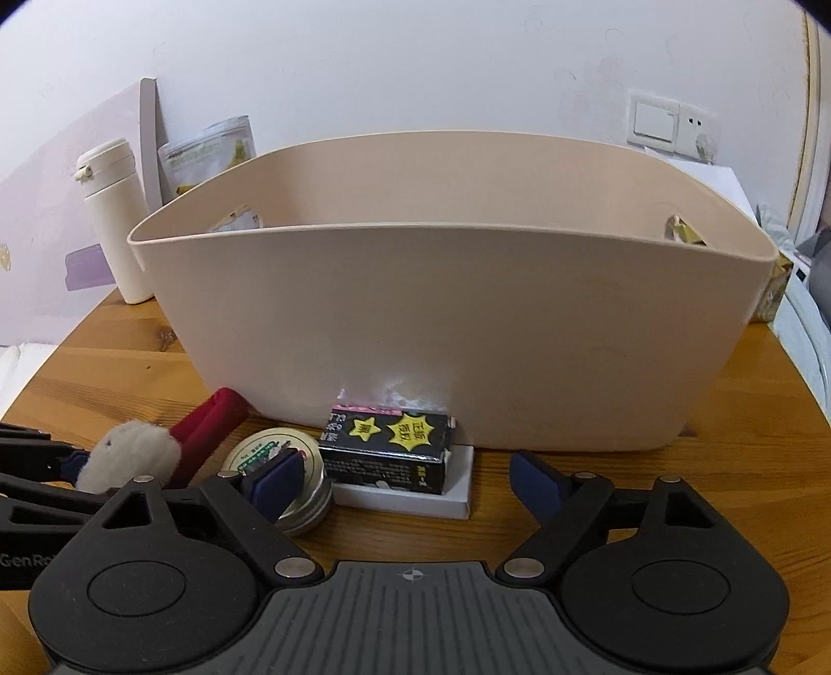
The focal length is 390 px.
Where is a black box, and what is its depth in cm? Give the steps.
Location: (390, 449)
Endpoints: (319, 440), (448, 455)
Size in pixels = sqrt((448 - 319)**2 + (455 - 440)**2) = 130 px
Actual size ~ 5.0 cm
Depth = focal length * actual size / size in pixels = 390 * 5.0 / 130 = 15.0 cm
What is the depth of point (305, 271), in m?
0.113
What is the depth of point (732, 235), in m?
0.127
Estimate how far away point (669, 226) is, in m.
0.194
